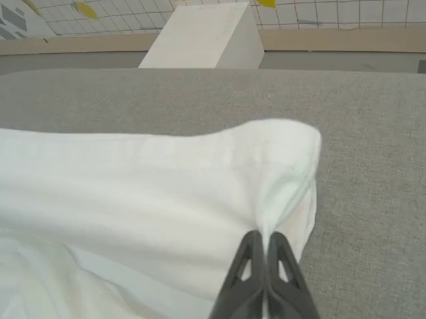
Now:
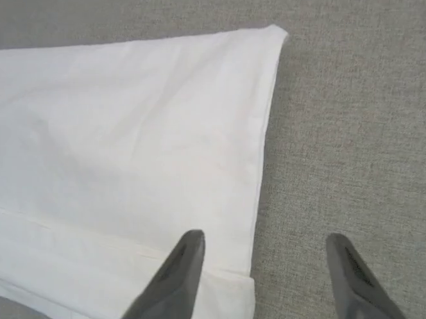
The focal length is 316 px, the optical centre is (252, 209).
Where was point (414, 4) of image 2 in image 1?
[409, 265]
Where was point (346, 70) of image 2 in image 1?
[346, 317]
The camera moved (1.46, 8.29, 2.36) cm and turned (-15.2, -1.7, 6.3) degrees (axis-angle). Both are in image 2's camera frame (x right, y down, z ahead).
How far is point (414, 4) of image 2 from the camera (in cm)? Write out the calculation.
Match in image 1: (409, 265)
Lens distortion: too large to triangulate
Estimated depth ≈ 16.6 cm
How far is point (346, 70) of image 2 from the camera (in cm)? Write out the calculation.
Match in image 1: (346, 317)
Lens distortion: small
With the camera's turn undone = (346, 317) rotated by (15.2, 1.7, -6.3) degrees = (358, 219)
Disparity in y = 219 - 70 = 149 px
Pixels from centre = 219 - 209 = 10 px
Depth = (focal length * move down - pixels from centre * move ahead) / disparity = (316 * 8.29 - 10 * 2.36) / 149 = (2619.64 - 23.6) / 149 = 2596.04 / 149 = 17.4 cm
